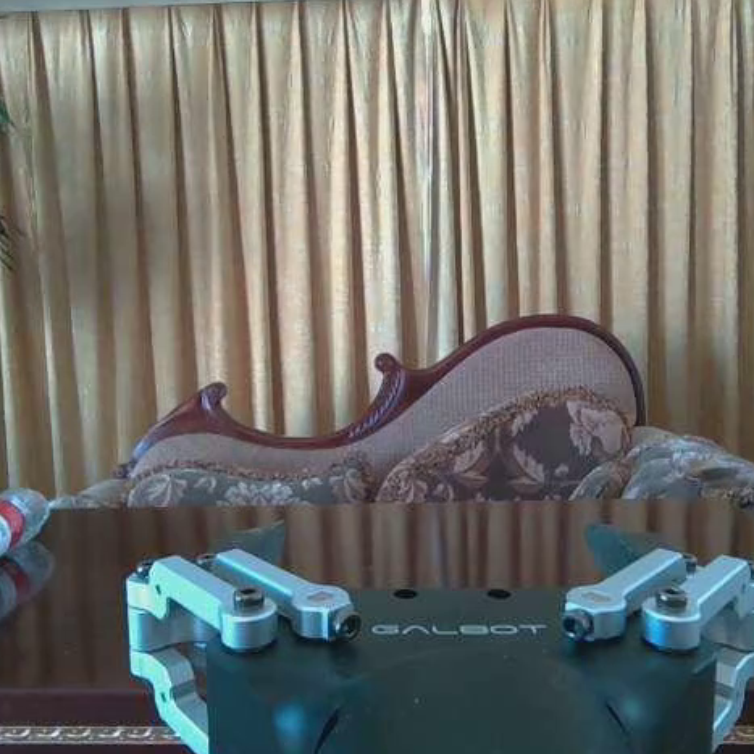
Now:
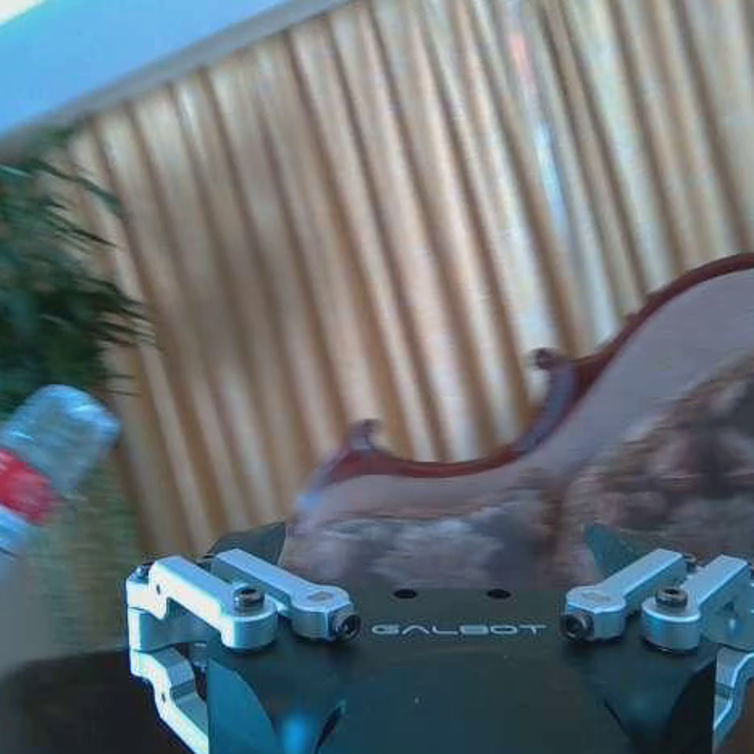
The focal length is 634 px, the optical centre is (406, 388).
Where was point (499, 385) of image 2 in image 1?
[343, 378]
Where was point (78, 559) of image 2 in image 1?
out of view
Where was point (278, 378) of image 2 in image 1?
[132, 328]
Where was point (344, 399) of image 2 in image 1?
[195, 360]
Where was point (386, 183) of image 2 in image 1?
[281, 175]
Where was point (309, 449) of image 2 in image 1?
[150, 400]
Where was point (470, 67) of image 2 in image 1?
[380, 97]
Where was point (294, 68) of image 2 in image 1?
[218, 43]
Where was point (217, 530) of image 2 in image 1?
[31, 465]
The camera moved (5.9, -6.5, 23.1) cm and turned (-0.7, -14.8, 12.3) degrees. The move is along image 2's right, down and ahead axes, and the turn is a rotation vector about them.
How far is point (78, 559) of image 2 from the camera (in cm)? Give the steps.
Same point in image 1: out of view, so can't triangulate
Estimated depth: about 202.3 cm
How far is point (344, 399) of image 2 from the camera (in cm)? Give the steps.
Same point in image 1: (195, 360)
Lens distortion: small
Without the rotation = (195, 360) rotated by (0.7, 14.8, -12.3) degrees = (363, 380)
Parallax in x = 363 - 344 = 19 px
Pixels from centre = 363 - 406 = -43 px
Depth = (focal length * move right - pixels from centre * move ahead) / parallax = (634 * 5.9 - (-43) * 23.1) / 19 = (3740.6 - (-993.3)) / 19 = 4733.9 / 19 = 249.2 cm
